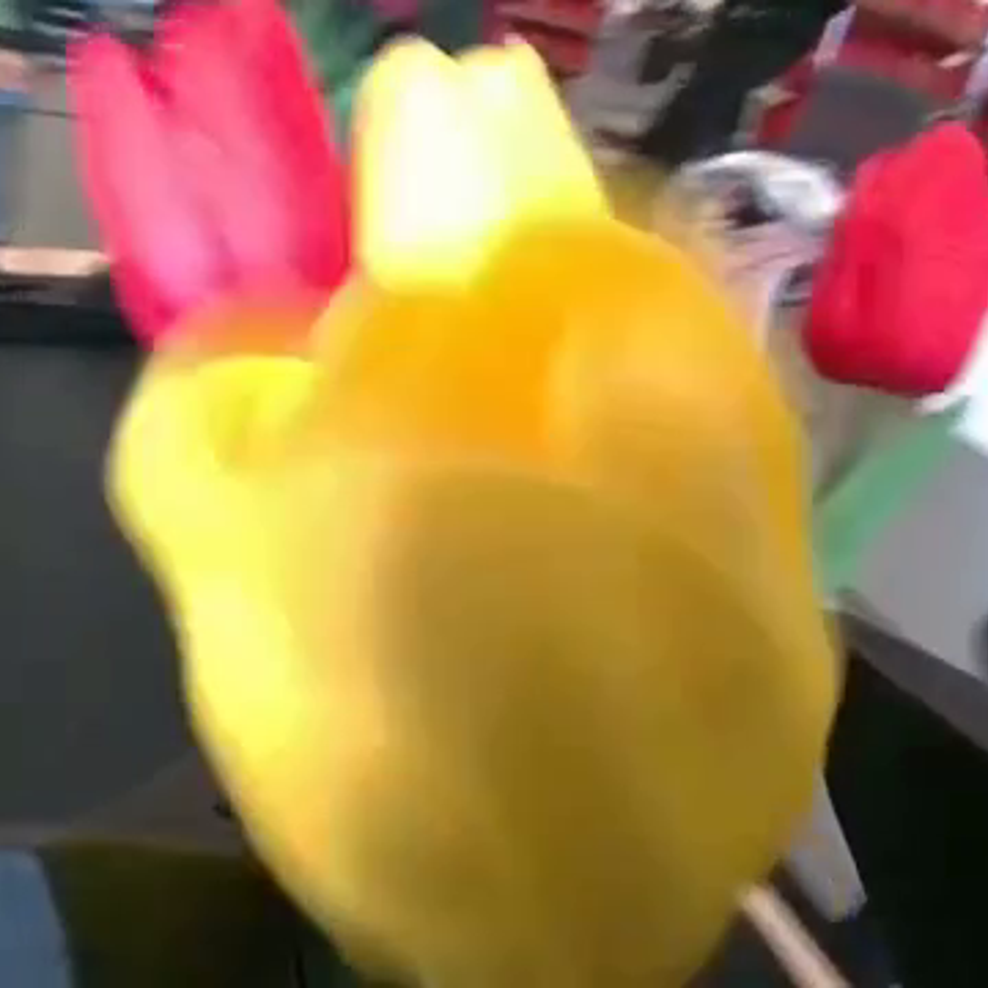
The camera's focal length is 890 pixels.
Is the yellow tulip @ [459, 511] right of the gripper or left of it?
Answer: left
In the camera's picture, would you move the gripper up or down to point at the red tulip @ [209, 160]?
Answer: up
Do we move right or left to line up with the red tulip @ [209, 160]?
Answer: left
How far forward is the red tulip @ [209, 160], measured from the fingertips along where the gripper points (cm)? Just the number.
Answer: 1.2
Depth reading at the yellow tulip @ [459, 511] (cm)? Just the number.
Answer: 6.5
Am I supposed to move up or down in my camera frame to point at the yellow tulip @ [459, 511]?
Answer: up
